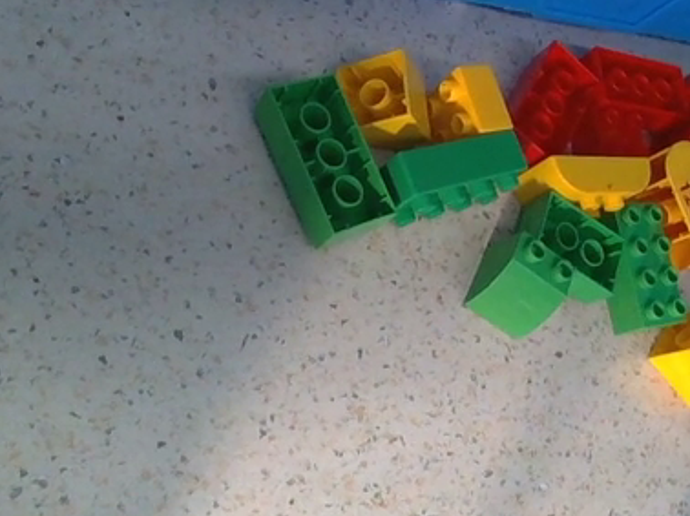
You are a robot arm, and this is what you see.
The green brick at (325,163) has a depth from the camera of 11 in.
